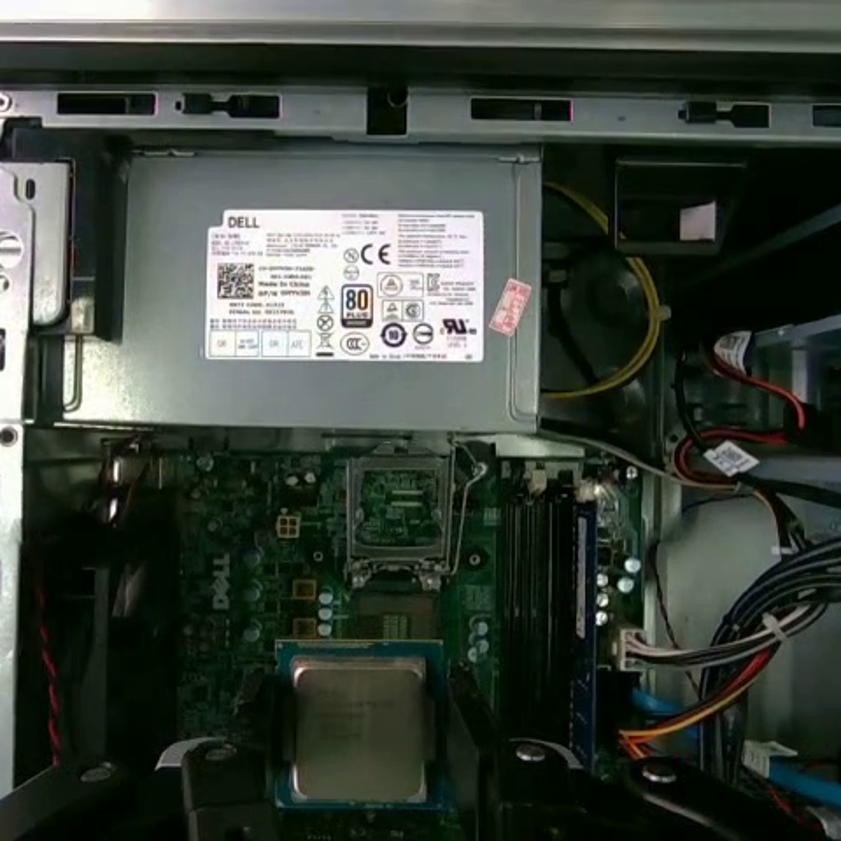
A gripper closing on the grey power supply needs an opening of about 10.5 centimeters.
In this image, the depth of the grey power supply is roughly 19.4 centimeters.
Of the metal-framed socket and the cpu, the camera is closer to the cpu.
